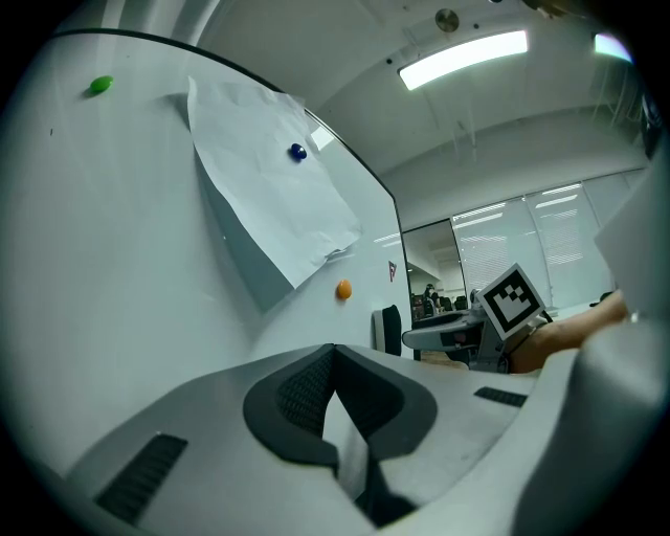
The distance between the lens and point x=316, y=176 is 24.1 centimetres.
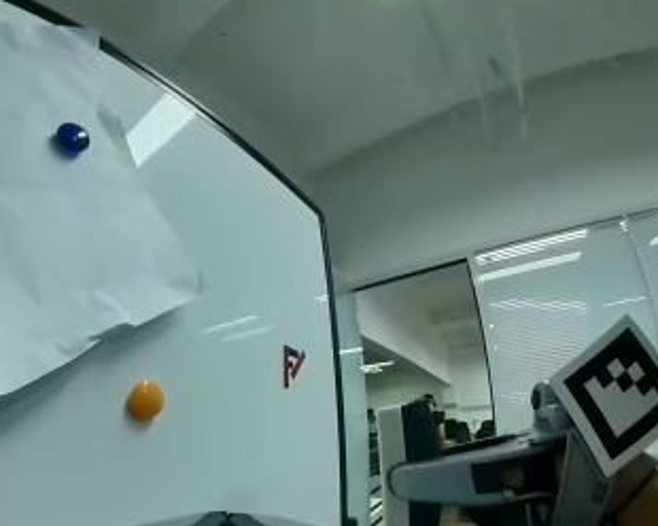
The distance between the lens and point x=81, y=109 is 23.7 centimetres.
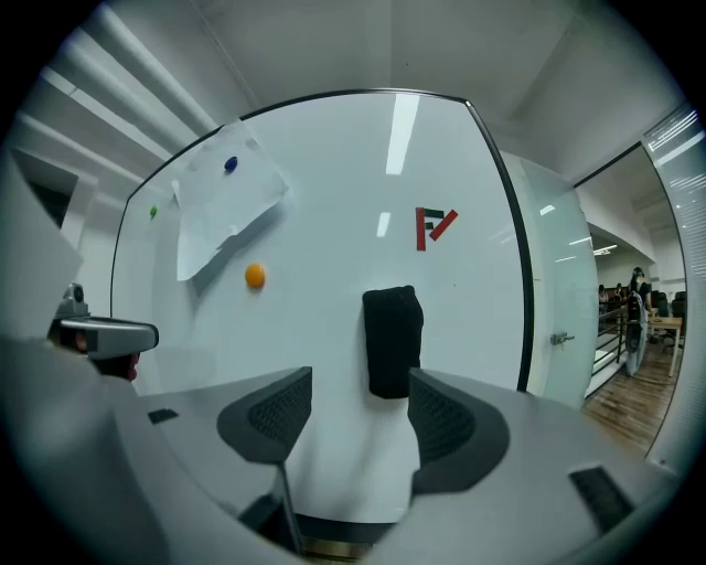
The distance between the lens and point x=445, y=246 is 18.6 centimetres.
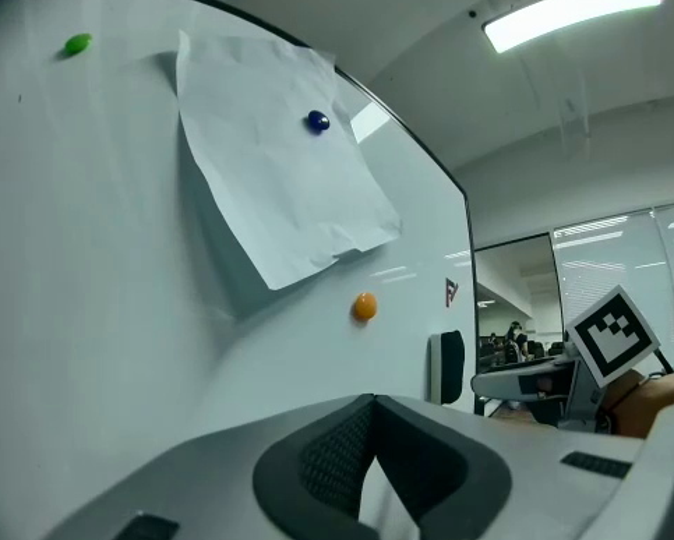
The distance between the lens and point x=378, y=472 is 18.5 centimetres.
